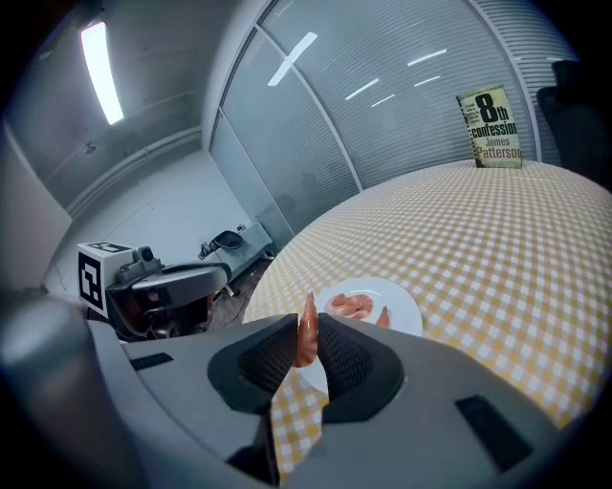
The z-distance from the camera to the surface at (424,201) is 0.313 m.
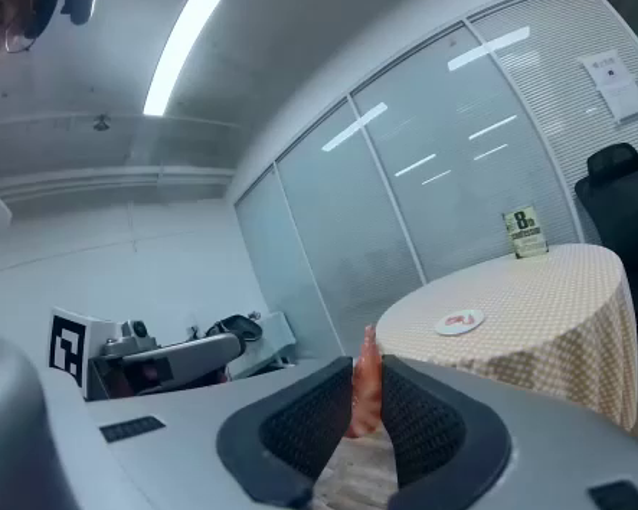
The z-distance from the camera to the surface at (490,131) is 0.973 m.
